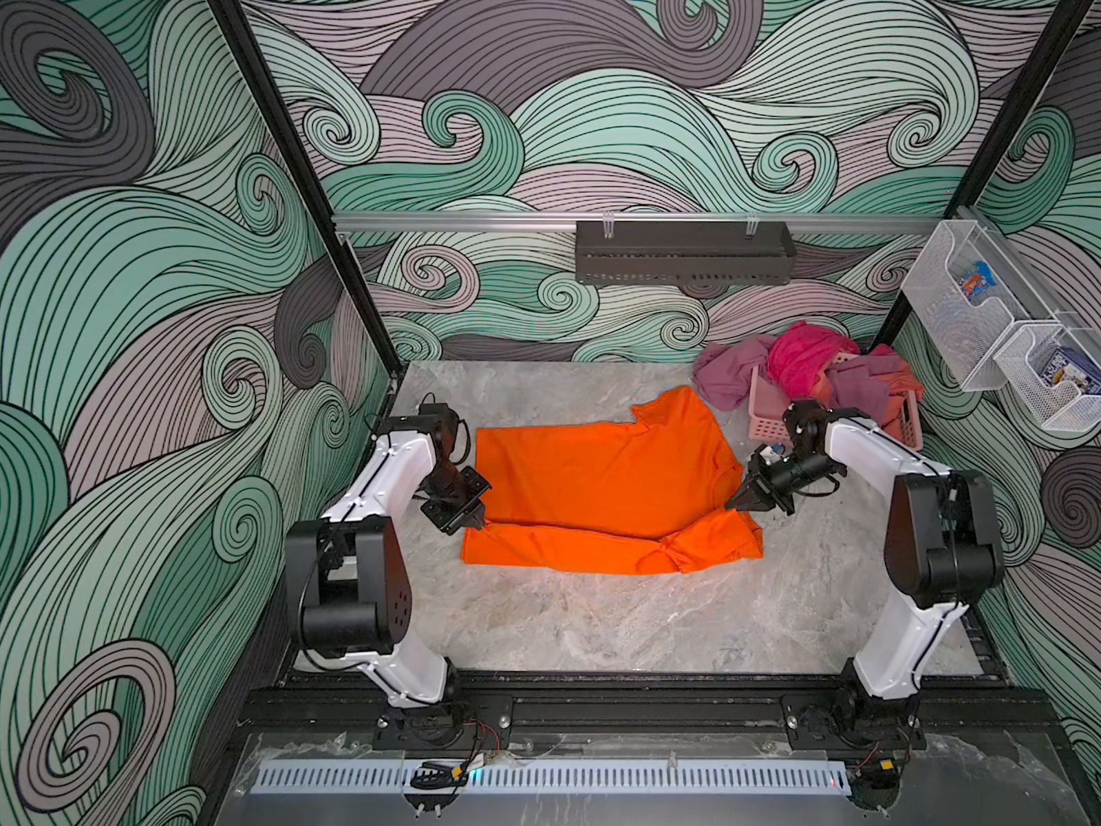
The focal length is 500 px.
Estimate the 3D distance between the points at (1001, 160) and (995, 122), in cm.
6.4
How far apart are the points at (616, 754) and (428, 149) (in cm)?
101.9
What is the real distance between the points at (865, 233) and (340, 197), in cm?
103.0
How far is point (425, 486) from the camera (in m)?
0.72
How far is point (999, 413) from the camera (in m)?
0.87
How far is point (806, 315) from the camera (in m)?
1.17
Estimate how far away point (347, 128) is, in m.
0.85
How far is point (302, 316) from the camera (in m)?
0.92
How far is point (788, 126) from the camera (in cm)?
86.2
